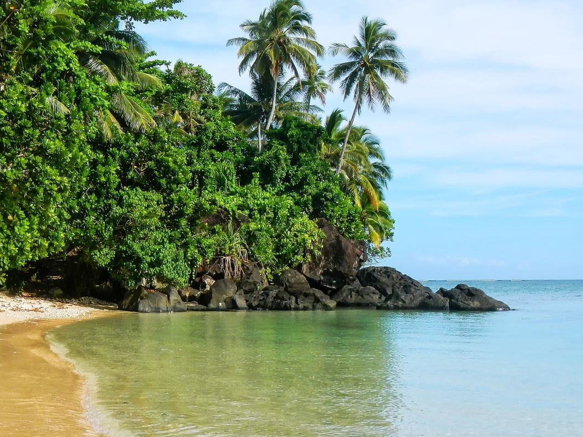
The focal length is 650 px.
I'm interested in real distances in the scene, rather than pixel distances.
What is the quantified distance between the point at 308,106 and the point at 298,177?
8081 mm

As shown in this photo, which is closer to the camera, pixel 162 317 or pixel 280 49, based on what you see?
pixel 162 317

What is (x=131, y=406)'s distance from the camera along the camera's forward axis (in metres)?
7.10

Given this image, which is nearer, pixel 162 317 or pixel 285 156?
pixel 162 317

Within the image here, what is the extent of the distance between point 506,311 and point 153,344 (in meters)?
23.6

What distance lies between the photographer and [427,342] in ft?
52.5

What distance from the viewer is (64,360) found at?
10.4 metres

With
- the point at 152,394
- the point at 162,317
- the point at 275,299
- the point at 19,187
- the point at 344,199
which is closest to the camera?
the point at 152,394

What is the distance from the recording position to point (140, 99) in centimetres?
2515

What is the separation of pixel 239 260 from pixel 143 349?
1725cm

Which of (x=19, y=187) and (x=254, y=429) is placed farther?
(x=19, y=187)

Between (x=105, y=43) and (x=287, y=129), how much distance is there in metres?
11.6

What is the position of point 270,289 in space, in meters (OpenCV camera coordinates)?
(-0.97, 3.26, 29.65)

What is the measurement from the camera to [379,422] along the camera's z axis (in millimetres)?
6871

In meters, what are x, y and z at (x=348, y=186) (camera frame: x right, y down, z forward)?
(3.44, -1.94, 40.36)

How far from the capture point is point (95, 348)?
12.3m

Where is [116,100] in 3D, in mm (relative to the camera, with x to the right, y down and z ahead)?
(-6189, -4160, 22931)

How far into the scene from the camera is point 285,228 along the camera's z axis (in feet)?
101

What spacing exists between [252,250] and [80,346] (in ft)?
56.1

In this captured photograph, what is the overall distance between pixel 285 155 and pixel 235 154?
13.9 ft

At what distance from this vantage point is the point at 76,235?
22.5m

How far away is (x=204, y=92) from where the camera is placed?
30.4m

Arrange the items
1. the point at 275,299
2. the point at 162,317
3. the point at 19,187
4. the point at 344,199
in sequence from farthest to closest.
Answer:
1. the point at 344,199
2. the point at 275,299
3. the point at 162,317
4. the point at 19,187
